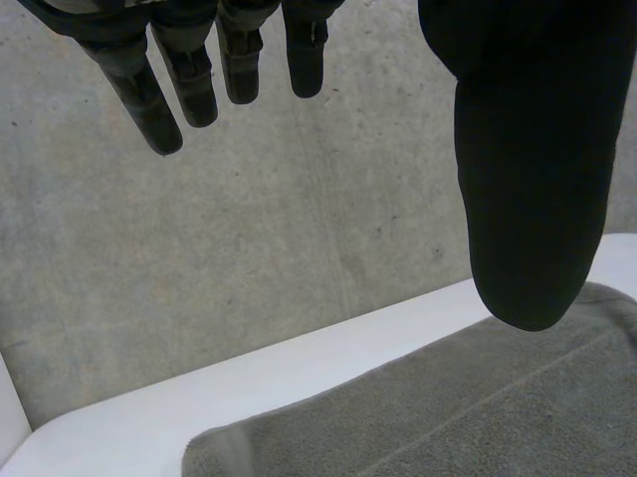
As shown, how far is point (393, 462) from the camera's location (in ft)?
1.156

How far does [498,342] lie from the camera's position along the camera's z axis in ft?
1.606

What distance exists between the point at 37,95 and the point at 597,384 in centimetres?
82.7

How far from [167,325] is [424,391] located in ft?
1.478

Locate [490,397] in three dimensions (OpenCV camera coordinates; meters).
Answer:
(0.176, 0.161, 0.401)

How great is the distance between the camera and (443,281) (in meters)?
0.801

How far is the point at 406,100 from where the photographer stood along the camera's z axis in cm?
74.5

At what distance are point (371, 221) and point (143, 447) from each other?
51.4cm

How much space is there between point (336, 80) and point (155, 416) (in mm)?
631

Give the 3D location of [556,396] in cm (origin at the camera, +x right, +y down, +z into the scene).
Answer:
(23.2, 15.1, 37.8)

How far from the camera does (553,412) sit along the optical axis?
1.179ft

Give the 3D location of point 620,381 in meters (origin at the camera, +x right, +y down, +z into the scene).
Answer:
(0.291, 0.135, 0.374)

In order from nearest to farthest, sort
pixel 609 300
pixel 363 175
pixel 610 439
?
pixel 610 439 < pixel 609 300 < pixel 363 175

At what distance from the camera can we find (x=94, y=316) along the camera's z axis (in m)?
0.647

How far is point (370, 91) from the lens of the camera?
72.6cm

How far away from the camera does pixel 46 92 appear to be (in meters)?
0.601

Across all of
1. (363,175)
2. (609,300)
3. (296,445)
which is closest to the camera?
(296,445)

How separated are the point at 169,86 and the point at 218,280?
335 mm

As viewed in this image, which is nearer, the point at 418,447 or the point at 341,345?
the point at 418,447

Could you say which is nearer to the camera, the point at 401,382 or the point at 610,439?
the point at 610,439

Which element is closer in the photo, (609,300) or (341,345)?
(609,300)

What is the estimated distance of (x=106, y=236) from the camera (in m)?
0.641

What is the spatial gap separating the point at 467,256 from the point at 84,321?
28.55 inches
